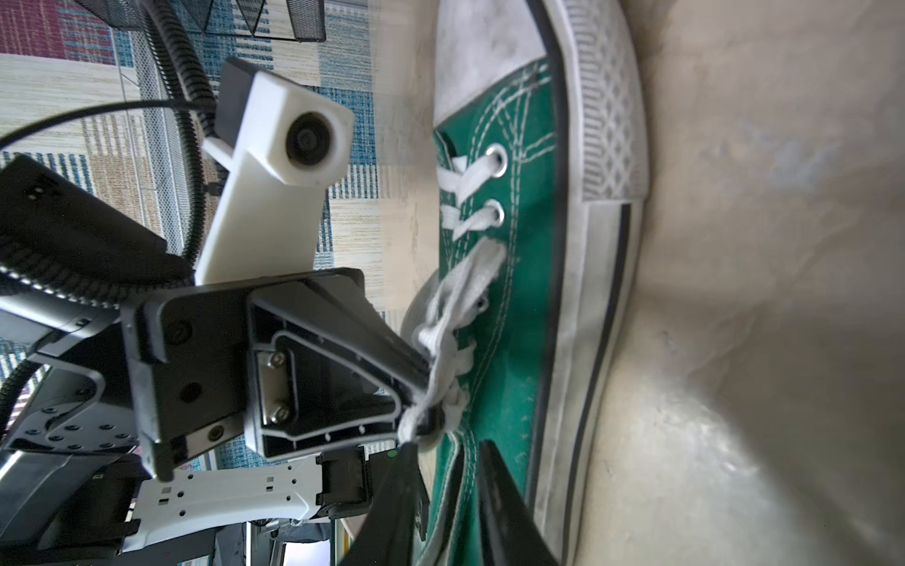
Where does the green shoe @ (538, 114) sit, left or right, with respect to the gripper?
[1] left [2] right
2
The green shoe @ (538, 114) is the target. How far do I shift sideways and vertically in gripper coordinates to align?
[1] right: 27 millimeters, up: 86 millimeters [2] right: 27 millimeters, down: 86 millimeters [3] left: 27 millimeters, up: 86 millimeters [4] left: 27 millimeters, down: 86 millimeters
1
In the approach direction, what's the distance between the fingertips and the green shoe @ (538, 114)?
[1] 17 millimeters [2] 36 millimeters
2
